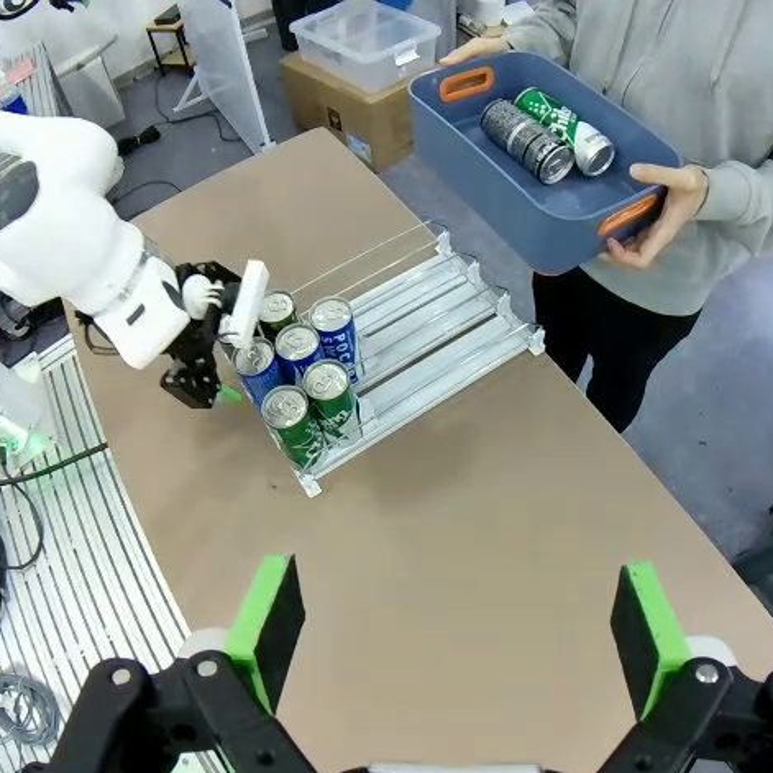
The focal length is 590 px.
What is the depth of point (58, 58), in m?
2.27
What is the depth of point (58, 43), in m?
2.20
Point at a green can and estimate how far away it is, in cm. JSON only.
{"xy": [286, 406], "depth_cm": 62.4}
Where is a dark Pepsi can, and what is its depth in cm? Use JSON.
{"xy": [329, 315], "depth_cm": 68.0}
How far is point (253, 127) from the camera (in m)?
2.08
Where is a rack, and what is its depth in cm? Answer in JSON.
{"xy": [439, 329], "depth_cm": 83.1}
